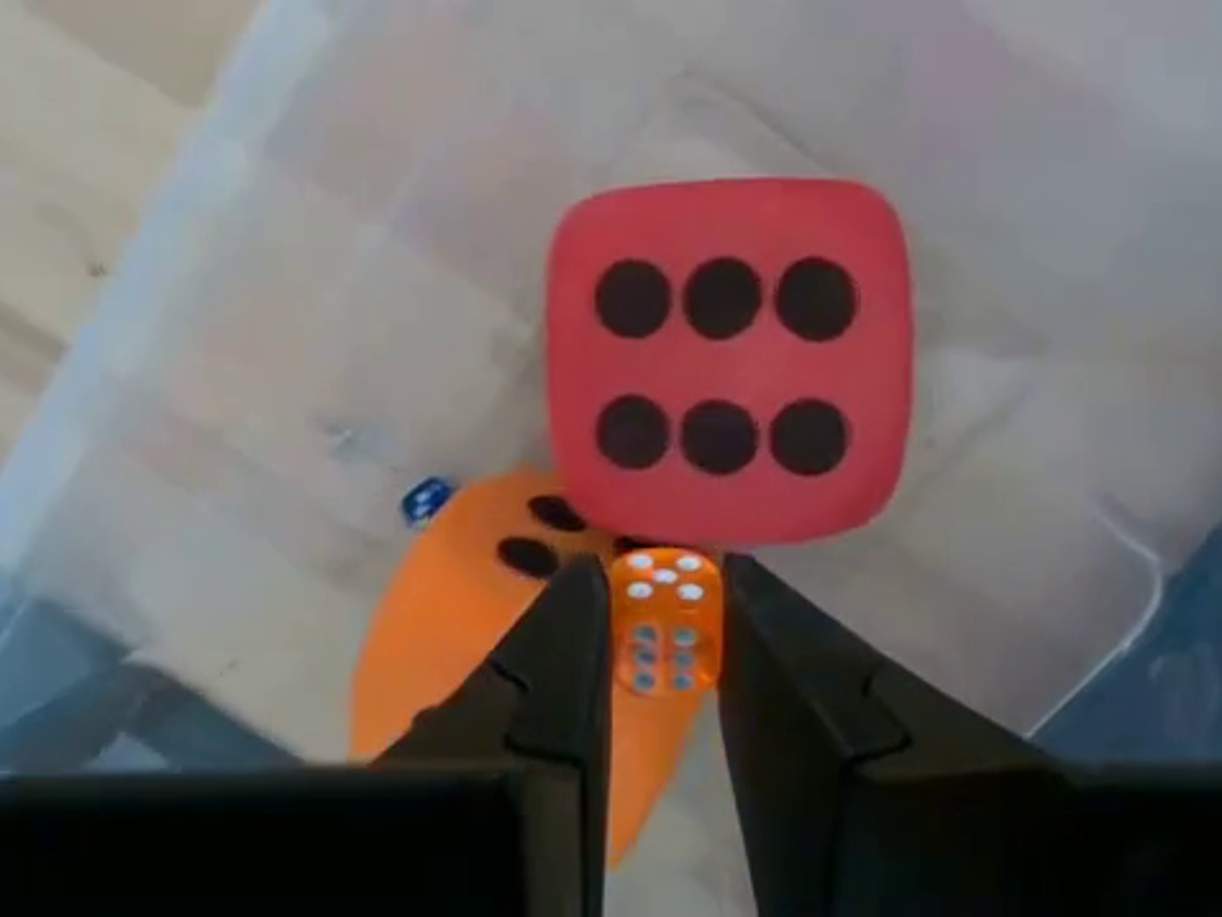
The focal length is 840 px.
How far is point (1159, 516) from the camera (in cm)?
25.0
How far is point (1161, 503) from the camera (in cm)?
24.9
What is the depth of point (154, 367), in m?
0.288
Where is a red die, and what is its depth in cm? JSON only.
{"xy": [726, 280], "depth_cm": 17.4}
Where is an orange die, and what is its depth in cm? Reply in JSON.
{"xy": [662, 580], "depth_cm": 10.1}
